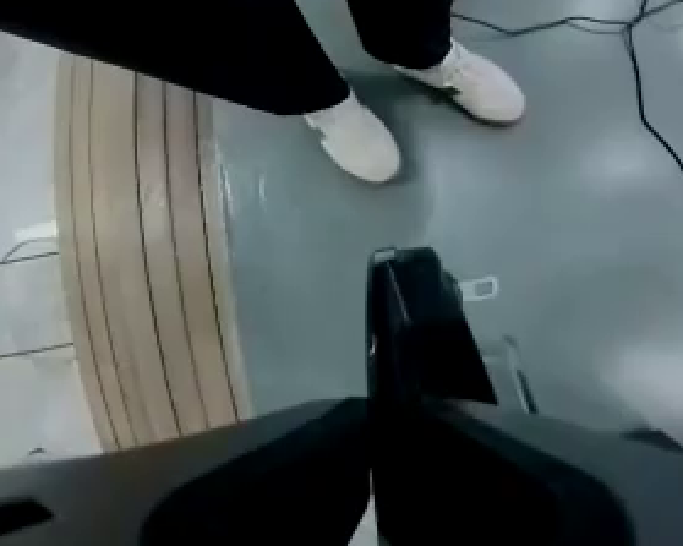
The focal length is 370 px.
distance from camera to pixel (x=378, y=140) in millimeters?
617 mm
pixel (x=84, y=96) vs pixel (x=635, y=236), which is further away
Pixel (x=84, y=96)
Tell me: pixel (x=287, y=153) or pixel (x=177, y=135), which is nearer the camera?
Pixel (x=287, y=153)
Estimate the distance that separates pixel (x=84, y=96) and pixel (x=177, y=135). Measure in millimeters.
386 mm
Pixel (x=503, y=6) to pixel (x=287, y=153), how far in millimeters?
549 mm
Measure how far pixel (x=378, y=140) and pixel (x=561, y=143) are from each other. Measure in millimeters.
372 mm
